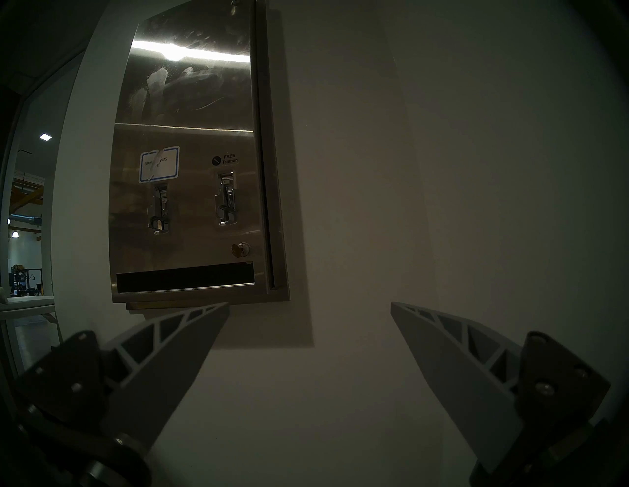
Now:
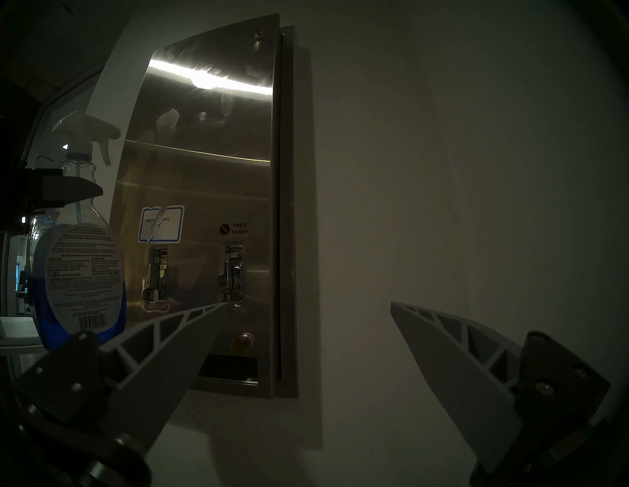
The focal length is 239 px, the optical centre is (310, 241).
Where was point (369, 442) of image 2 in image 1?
[352, 334]
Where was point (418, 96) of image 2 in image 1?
[376, 46]
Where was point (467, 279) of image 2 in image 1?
[422, 192]
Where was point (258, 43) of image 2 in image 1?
[234, 8]
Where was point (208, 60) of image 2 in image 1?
[190, 25]
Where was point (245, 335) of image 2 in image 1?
[241, 244]
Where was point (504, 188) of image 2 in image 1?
[452, 118]
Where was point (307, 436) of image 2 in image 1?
[299, 334]
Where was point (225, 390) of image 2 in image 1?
[227, 294]
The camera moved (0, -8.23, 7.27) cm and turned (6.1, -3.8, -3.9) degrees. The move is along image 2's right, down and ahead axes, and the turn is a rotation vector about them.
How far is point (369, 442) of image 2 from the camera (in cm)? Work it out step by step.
Same point in image 1: (352, 334)
Lens distortion: too large to triangulate
Estimated depth ≈ 29.9 cm
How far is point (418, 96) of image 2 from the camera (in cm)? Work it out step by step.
Same point in image 1: (376, 46)
Lens distortion: too large to triangulate
Estimated depth ≈ 38.8 cm
